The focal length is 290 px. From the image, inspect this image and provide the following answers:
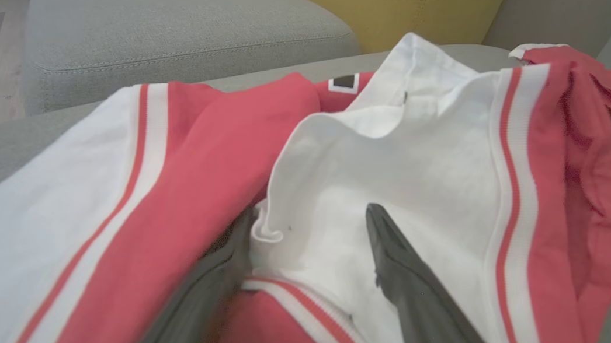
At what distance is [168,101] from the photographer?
0.495 ft

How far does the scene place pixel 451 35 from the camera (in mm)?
598

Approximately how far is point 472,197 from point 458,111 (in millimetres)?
35

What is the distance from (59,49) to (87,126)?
1.101ft

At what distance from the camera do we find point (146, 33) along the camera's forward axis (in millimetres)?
404

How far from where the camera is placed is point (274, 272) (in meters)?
0.095

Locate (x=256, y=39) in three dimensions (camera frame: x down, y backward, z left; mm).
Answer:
(-207, -461, 77)

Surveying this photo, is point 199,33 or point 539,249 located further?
point 199,33

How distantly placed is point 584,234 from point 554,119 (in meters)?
0.048

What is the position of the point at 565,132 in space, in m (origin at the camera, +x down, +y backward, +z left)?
(-0.016, -0.115, -0.108)

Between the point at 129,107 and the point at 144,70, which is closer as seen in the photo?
the point at 129,107

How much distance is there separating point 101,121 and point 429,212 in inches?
6.19

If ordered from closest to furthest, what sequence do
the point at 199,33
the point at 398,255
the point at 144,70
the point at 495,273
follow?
1. the point at 398,255
2. the point at 495,273
3. the point at 144,70
4. the point at 199,33

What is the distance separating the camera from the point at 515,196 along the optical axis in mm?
108

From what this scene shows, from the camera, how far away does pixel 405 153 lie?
10.8 centimetres

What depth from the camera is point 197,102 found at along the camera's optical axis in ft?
0.511

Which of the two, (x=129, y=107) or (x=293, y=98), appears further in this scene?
(x=129, y=107)

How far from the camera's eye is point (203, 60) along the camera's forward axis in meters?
0.423

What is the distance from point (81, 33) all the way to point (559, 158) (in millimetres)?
516

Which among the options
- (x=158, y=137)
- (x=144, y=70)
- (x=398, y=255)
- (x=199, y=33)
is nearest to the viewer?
(x=398, y=255)

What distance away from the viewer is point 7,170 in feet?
0.503

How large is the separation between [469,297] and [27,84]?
51.9cm

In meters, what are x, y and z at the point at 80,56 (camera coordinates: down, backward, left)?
(-0.146, -0.361, 0.284)
